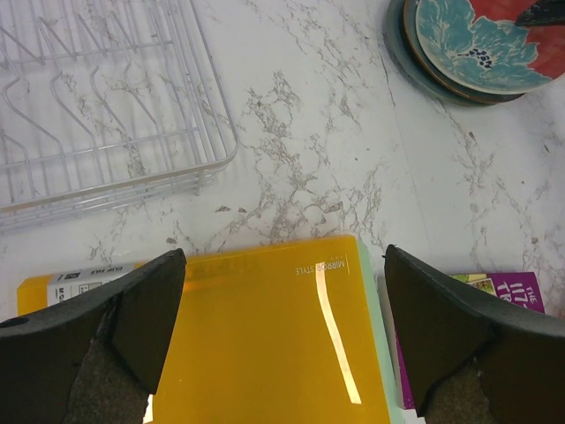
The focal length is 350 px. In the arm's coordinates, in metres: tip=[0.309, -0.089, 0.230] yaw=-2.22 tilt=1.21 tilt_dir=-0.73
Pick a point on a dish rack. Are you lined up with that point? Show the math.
Dish rack: at (116, 119)
Where the gripper would land if it went straight down: (241, 296)
Error right in the image ≈ -0.139 m
Error up in the image ≈ 0.180 m
Image right, in the arm's axes = (cos(yaw), sin(yaw)) = (cos(-2.22), sin(-2.22)) = (-0.605, -0.797)
Image up, in the arm's axes = (-sin(yaw), cos(yaw)) = (0.797, -0.605)
Move = error right × image right + error up × image up = -0.139 × (-0.605, -0.797) + 0.180 × (0.797, -0.605) = (0.228, 0.002) m
New position = tip + move = (0.309, -0.089) + (0.228, 0.002) = (0.537, -0.087) m
Distance to move = √(0.228² + 0.002²) = 0.228 m
Lined up (within 0.02 m)? 0.228 ≥ 0.02, so no
